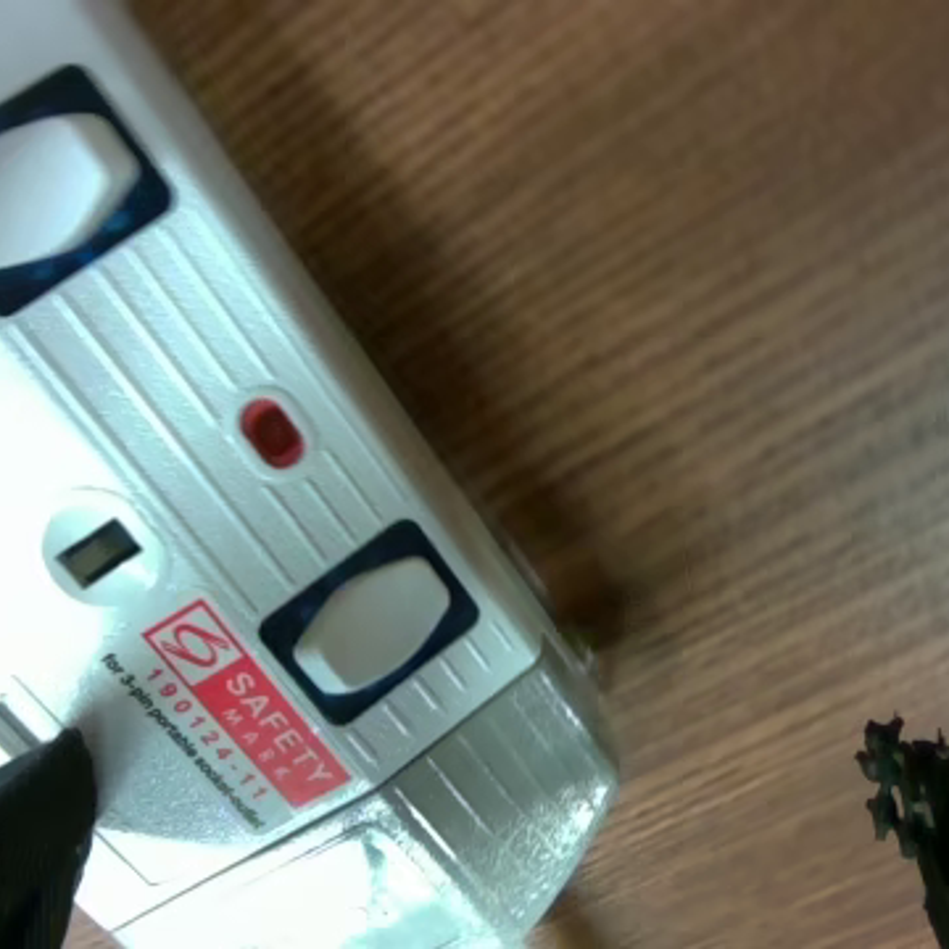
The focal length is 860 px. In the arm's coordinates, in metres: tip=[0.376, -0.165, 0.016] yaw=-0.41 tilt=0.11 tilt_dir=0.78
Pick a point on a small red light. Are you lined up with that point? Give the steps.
Small red light: pixel (264, 423)
Where the gripper would land: (502, 748)
Error right in the picture ≈ -0.024 m
Error up in the picture ≈ 0.040 m
Picture right, in the arm's axes = (cos(yaw), sin(yaw)) = (cos(-0.41), sin(-0.41)) = (0.917, -0.399)
Picture up, in the arm's axes = (-sin(yaw), cos(yaw)) = (0.399, 0.917)
Move = error right × picture right + error up × picture up = -0.024 × (0.917, -0.399) + 0.040 × (0.399, 0.917) = (-0.006, 0.046) m
Goal = tip + move = (0.376, -0.165) + (-0.006, 0.046) = (0.370, -0.119) m
Length of the move = √((-0.006)² + 0.046²) = 0.046 m
Lined up (within 0.02 m)? 0.046 ≥ 0.02, so no
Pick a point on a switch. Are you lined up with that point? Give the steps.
Switch: pixel (30, 199)
Where the gripper would land: (502, 748)
Error right in the picture ≈ -0.044 m
Error up in the picture ≈ 0.063 m
Picture right, in the arm's axes = (cos(yaw), sin(yaw)) = (cos(-0.41), sin(-0.41)) = (0.917, -0.399)
Picture up, in the arm's axes = (-sin(yaw), cos(yaw)) = (0.399, 0.917)
Move = error right × picture right + error up × picture up = -0.044 × (0.917, -0.399) + 0.063 × (0.399, 0.917) = (-0.015, 0.075) m
Goal = tip + move = (0.376, -0.165) + (-0.015, 0.075) = (0.361, -0.090) m
Length of the move = √((-0.015)² + 0.075²) = 0.076 m
Lined up (within 0.02 m)? 0.076 ≥ 0.02, so no
